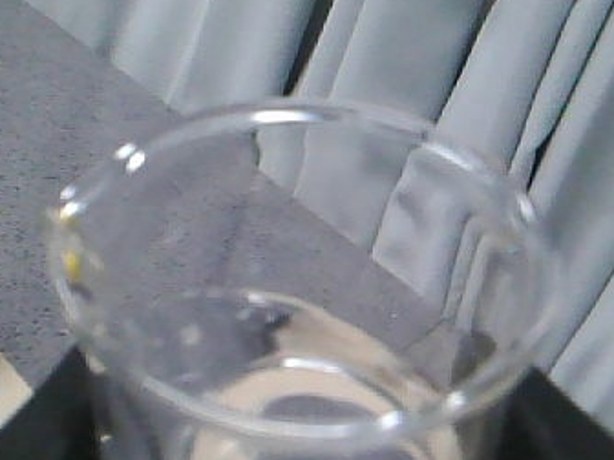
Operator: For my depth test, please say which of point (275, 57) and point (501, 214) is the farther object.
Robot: point (275, 57)
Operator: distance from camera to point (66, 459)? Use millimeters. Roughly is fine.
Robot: about 87 mm
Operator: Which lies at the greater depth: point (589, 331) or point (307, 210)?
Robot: point (589, 331)
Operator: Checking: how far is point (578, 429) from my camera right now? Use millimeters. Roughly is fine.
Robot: about 91 mm
